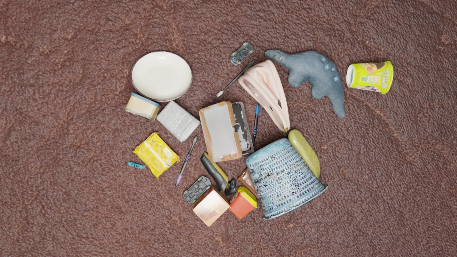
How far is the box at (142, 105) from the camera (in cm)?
100.6
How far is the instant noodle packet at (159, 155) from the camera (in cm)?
108.0
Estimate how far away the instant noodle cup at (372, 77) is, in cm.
110.9
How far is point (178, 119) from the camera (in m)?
1.018
